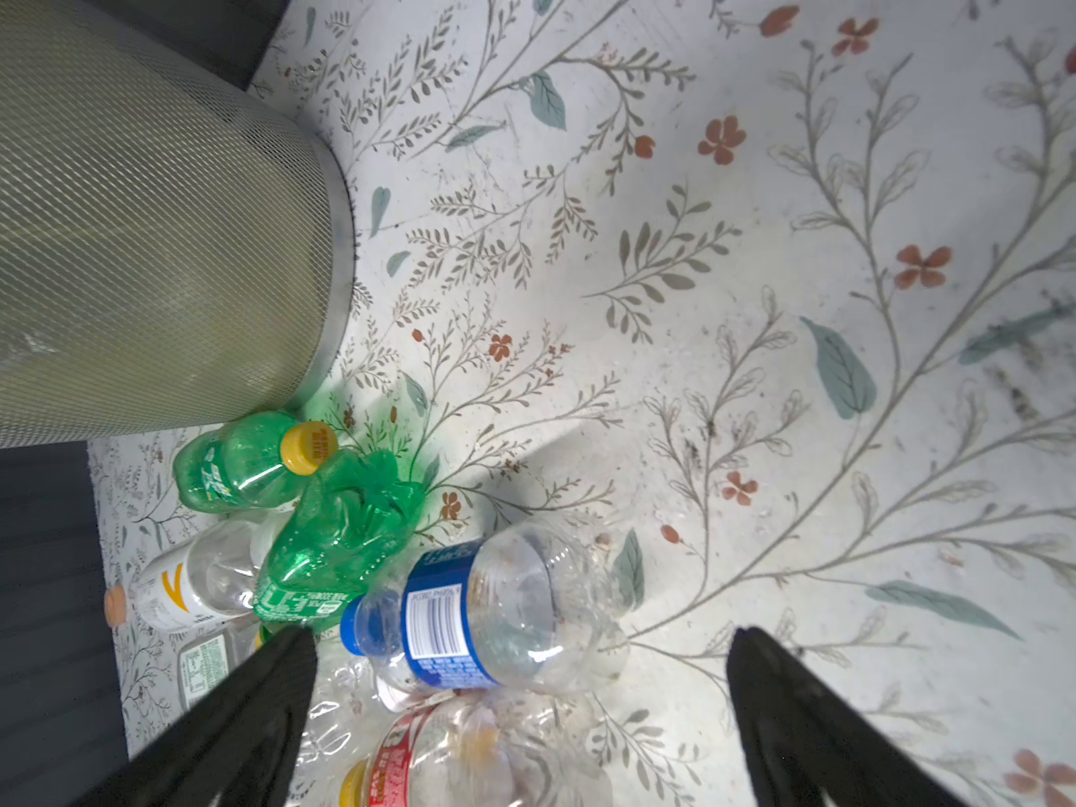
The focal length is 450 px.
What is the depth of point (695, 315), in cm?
18.0
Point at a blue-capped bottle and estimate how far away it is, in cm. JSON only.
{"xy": [503, 612], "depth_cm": 17.1}
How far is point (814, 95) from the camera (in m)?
0.156
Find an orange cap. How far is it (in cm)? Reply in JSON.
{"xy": [311, 444], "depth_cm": 27.6}
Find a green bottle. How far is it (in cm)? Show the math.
Location: (247, 466)
Edge pixels: (242, 418), (270, 507)
Apparent size = sqrt((270 - 242)^2 + (507 - 418)^2) = 93 px
Actual size: about 5.8 cm
Depth = focal length * actual size / apparent size = 450 * 5.8 / 93 = 28.1 cm
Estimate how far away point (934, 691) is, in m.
0.139
